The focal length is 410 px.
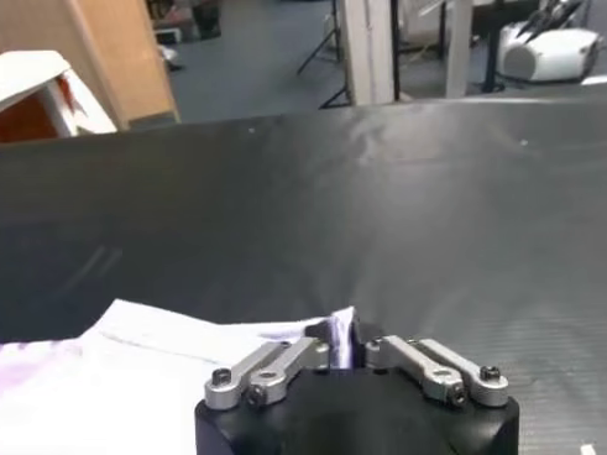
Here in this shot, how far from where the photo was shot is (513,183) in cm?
32.6

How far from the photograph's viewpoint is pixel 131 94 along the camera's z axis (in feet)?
8.325

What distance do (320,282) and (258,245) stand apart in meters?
0.065

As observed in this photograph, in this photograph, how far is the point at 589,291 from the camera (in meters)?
0.234

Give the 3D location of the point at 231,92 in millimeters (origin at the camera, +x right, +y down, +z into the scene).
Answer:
(-541, -1028, 3141)

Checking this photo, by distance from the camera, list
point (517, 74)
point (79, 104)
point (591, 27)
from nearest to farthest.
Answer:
1. point (79, 104)
2. point (517, 74)
3. point (591, 27)

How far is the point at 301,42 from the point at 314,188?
396.8cm

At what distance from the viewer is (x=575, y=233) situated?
0.272 meters

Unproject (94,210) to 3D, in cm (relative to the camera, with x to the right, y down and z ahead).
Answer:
(-19.6, -1.5, 39.0)

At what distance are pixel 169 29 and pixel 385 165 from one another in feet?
15.771

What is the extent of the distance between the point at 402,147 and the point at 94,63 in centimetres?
208.4

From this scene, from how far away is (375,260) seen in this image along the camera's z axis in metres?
0.282

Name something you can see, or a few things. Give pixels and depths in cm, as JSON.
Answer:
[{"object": "pale cloth", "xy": [110, 370], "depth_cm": 23.7}]

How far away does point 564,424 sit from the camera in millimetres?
179

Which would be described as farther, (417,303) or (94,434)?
(417,303)

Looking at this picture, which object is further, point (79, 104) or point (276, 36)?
point (276, 36)

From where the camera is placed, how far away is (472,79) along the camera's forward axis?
2.564 m

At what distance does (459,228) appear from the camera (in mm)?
295
